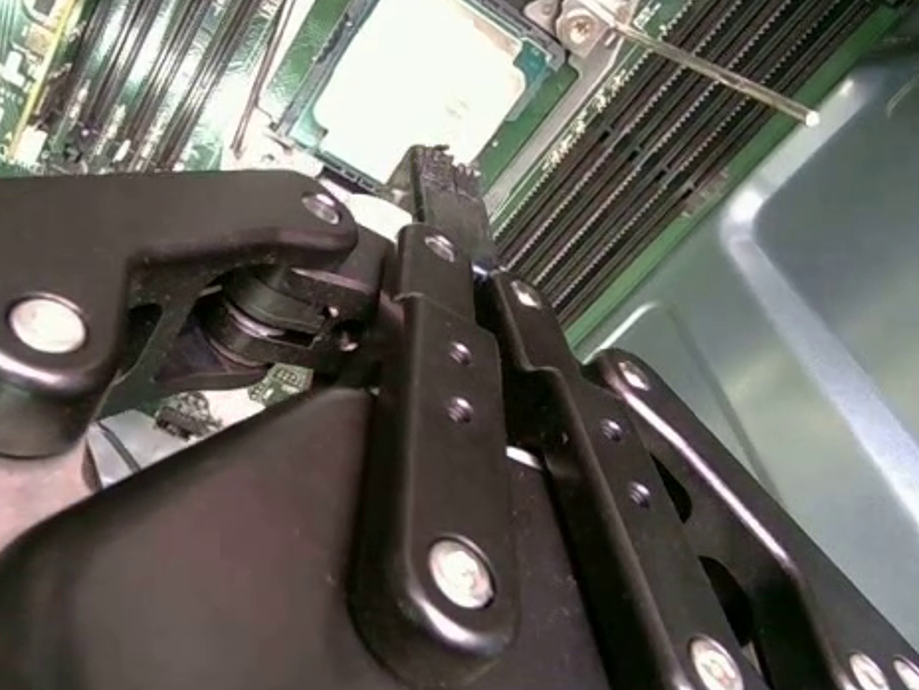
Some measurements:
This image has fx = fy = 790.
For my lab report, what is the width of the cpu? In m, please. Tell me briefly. I'd estimate 0.043 m.
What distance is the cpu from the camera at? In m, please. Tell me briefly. 0.194 m from the camera.
